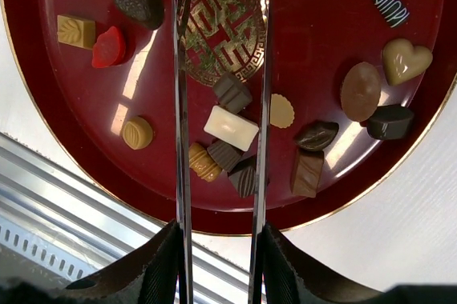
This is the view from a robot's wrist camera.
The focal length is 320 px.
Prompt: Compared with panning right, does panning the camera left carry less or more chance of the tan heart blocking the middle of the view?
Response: less

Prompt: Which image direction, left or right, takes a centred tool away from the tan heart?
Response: left

